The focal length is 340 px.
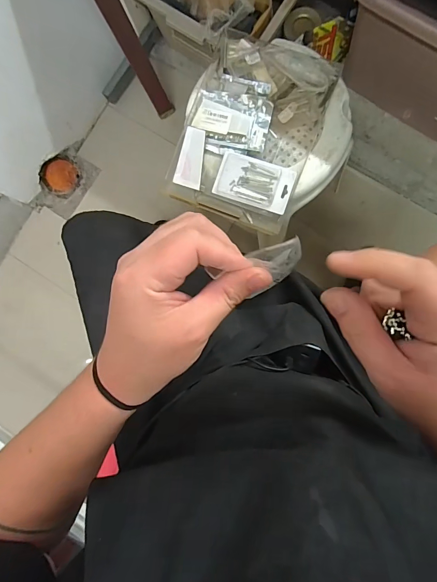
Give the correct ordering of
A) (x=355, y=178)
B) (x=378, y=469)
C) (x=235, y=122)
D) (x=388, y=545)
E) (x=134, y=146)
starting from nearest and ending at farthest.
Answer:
1. (x=388, y=545)
2. (x=378, y=469)
3. (x=235, y=122)
4. (x=355, y=178)
5. (x=134, y=146)

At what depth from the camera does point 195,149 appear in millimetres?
625

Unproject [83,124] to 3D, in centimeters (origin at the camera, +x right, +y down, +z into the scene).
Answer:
(-44.3, -55.2, 113.2)

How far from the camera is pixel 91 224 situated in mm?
572

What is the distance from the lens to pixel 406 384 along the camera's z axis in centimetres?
20.5

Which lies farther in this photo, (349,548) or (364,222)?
(364,222)

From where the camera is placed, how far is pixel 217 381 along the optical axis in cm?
41.1

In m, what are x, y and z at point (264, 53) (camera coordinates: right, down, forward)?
(0.085, -0.435, 0.607)

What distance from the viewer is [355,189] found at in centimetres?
101.7

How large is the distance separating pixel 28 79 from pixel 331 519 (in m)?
1.13

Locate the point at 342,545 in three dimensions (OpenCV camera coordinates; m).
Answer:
(0.057, 0.116, 0.153)

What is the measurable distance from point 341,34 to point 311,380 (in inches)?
38.89

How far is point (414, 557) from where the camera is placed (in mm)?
187

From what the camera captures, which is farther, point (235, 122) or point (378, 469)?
point (235, 122)

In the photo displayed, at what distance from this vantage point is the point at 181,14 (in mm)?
851

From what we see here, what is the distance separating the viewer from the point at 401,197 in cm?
101.6

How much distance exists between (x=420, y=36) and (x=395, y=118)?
309 mm

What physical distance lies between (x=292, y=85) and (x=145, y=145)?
26.96 inches

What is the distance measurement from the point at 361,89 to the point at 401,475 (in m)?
1.12

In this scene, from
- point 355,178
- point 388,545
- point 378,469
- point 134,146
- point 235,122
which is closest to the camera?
point 388,545

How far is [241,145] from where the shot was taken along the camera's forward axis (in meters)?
0.63

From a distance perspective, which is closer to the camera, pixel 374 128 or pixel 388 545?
pixel 388 545

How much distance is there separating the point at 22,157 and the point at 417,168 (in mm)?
1183
